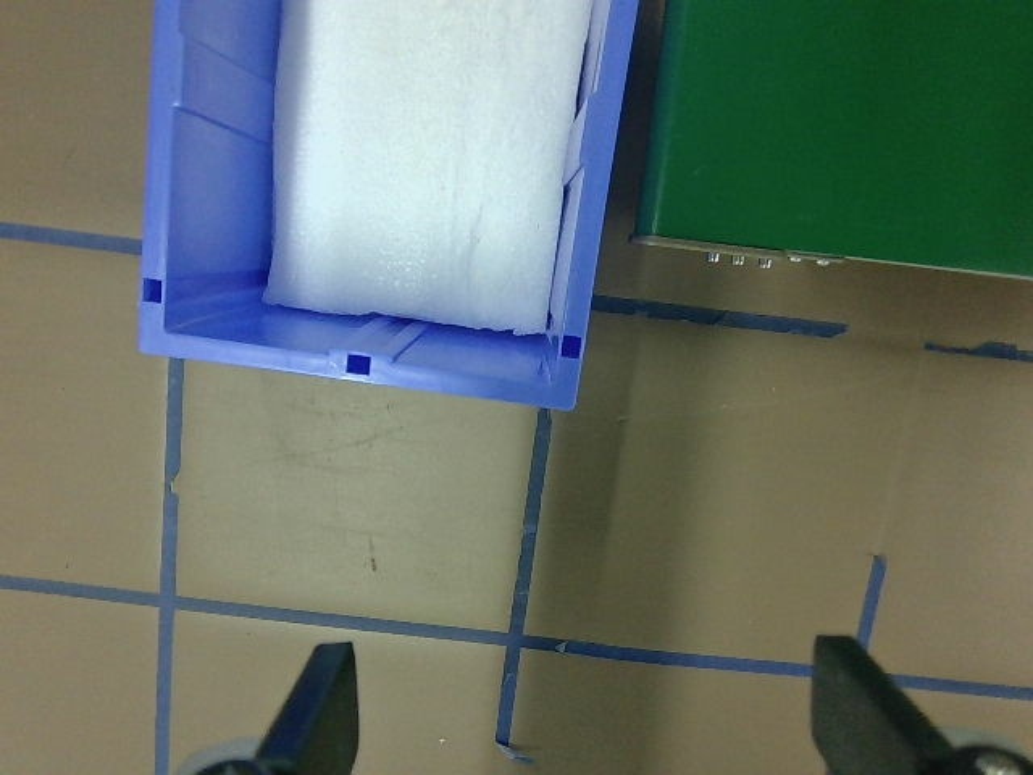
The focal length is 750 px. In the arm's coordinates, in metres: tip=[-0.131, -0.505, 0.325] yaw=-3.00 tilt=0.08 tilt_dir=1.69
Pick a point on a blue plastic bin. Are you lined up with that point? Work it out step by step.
Blue plastic bin: pixel (210, 162)
Where the gripper would land: (541, 385)
Offset right in the image ≈ -0.159 m
Offset up in the image ≈ 0.129 m
Image right, in the arm's axes = (cos(yaw), sin(yaw)) = (cos(-3.00), sin(-3.00)) = (-0.990, -0.141)
Image up, in the arm's axes = (-sin(yaw), cos(yaw)) = (0.141, -0.990)
Move = offset right × image right + offset up × image up = -0.159 × (-0.990, -0.141) + 0.129 × (0.141, -0.990) = (0.176, -0.105) m
Target = tip + move = (-0.131, -0.505) + (0.176, -0.105) = (0.045, -0.610) m
Distance to move = √(0.176² + (-0.105)²) = 0.205 m
Lined up (within 0.02 m)? 0.205 ≥ 0.02, so no
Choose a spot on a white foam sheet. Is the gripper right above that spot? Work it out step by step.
White foam sheet: pixel (425, 112)
Where the gripper would land: (541, 385)
Offset right in the image ≈ -0.065 m
Offset up in the image ≈ 0.162 m
Image right, in the arm's axes = (cos(yaw), sin(yaw)) = (cos(-3.00), sin(-3.00)) = (-0.990, -0.141)
Image up, in the arm's axes = (-sin(yaw), cos(yaw)) = (0.141, -0.990)
Move = offset right × image right + offset up × image up = -0.065 × (-0.990, -0.141) + 0.162 × (0.141, -0.990) = (0.087, -0.151) m
Target = tip + move = (-0.131, -0.505) + (0.087, -0.151) = (-0.044, -0.656) m
Distance to move = √(0.087² + (-0.151)²) = 0.174 m
Lined up (within 0.02 m)? 0.174 ≥ 0.02, so no
